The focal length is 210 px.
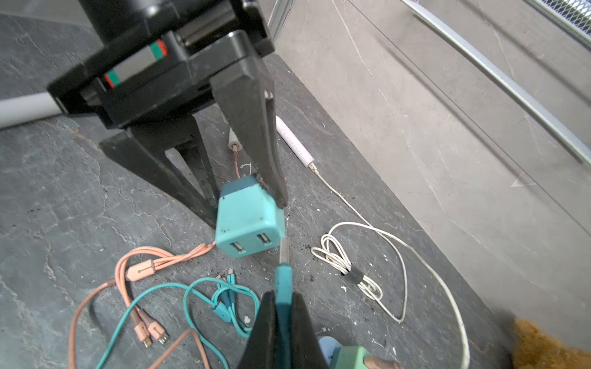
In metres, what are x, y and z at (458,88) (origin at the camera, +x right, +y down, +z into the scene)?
(0.384, -0.198, 0.454)

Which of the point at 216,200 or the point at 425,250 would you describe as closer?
the point at 216,200

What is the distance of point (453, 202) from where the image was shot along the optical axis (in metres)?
0.52

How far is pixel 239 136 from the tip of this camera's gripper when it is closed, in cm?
7.6

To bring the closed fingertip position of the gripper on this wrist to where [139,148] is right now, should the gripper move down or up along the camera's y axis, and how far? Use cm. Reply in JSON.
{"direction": "up", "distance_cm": 6.7}

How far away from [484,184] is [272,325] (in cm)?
61.3

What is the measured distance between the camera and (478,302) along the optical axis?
0.51m

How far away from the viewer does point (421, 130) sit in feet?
1.71

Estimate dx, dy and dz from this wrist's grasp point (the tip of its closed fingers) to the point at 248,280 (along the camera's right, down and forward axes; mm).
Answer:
(-48, 66, 177)

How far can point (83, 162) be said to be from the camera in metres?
0.25

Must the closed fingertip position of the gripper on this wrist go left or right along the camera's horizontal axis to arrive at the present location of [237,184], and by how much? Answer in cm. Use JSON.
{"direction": "left", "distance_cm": 3.4}

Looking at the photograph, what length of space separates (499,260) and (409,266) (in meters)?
0.24

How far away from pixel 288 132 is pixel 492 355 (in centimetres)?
60.6

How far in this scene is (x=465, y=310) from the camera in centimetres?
46.0

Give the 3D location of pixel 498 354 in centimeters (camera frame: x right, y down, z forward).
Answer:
(45.3, 33.5, 43.8)

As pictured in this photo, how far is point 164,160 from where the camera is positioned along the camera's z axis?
11.1cm

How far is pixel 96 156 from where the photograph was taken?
26.0 centimetres

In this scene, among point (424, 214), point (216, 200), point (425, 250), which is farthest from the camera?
point (424, 214)

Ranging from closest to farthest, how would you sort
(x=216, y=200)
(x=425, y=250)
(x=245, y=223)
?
(x=245, y=223) → (x=216, y=200) → (x=425, y=250)

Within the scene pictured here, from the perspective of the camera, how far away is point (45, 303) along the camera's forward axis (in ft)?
0.59

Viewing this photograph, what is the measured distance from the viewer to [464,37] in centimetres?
42.6

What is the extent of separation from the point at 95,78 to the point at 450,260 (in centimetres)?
74.5

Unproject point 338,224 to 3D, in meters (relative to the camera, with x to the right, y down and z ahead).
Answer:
(0.106, 0.071, 0.404)

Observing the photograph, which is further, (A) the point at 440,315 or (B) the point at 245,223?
(A) the point at 440,315

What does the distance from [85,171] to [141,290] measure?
0.15 metres

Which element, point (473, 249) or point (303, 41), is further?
point (303, 41)

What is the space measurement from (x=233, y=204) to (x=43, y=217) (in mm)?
223
